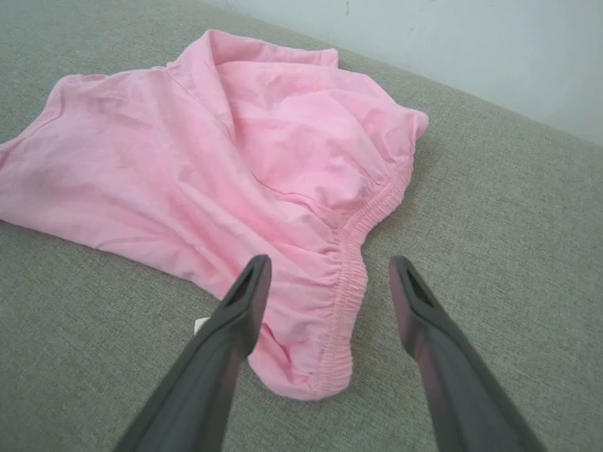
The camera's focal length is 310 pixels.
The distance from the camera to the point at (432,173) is 25.5 cm.
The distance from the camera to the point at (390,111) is 23.3 cm.
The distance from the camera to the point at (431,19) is 39.7 cm.
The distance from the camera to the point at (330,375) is 16.5 cm.
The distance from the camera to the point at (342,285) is 17.6 cm.
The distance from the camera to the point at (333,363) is 16.7 cm.
